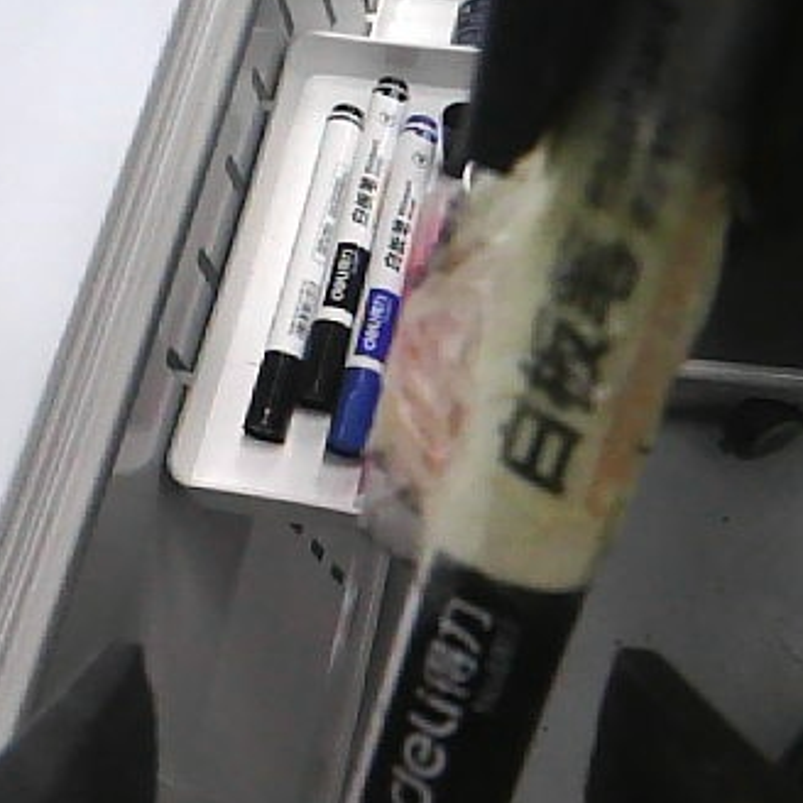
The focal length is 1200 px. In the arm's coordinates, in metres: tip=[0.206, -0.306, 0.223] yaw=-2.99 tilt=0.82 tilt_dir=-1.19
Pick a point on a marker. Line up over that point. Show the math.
Marker: at (270, 407)
Spot straight below the gripper: (369, 732)
Offset right in the image ~ -0.093 m
Offset up in the image ~ 0.156 m
Image right, in the arm's axes = (cos(yaw), sin(yaw)) = (cos(-2.99), sin(-2.99)) = (-0.989, -0.151)
Image up, in the arm's axes = (-sin(yaw), cos(yaw)) = (0.151, -0.989)
Move = offset right * image right + offset up * image up = -0.093 * (-0.989, -0.151) + 0.156 * (0.151, -0.989) = (0.116, -0.140) m
Goal = tip + move = (0.206, -0.306) + (0.116, -0.140) = (0.322, -0.446) m
Length of the move = sqrt(0.116**2 + (-0.140)**2) = 0.182 m
Lined up before the move (within 0.02 m)? 0.182 >= 0.02, so no
